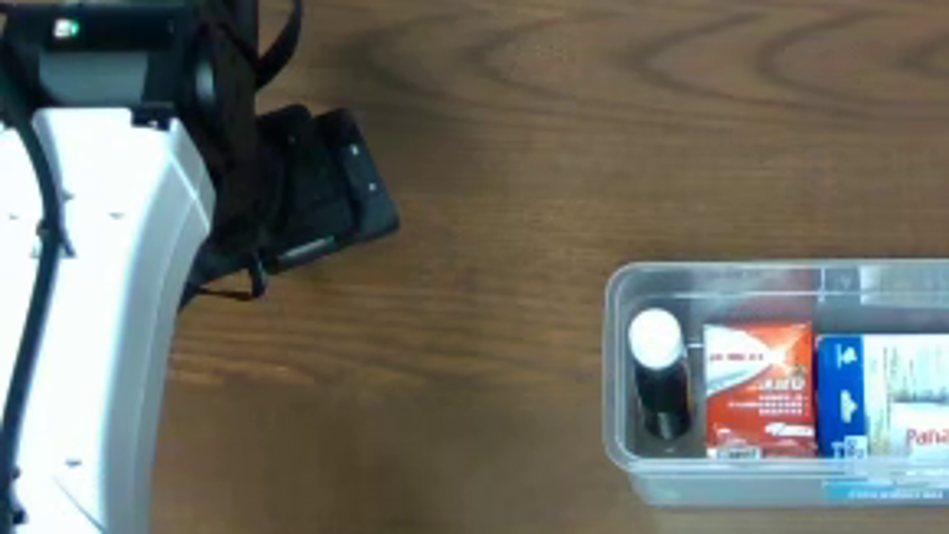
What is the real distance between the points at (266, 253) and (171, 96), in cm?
19.5
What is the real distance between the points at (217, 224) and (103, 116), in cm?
13.7
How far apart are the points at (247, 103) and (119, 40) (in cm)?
6.3
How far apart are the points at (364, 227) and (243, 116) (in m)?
0.158
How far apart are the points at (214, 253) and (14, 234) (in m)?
0.208
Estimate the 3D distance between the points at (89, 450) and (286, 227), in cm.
27.3
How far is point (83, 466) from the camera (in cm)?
46.5
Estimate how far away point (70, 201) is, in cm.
50.6
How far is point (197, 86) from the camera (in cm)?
54.7
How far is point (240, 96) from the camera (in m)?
0.582
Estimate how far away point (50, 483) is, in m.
0.460
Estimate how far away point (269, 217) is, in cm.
69.1
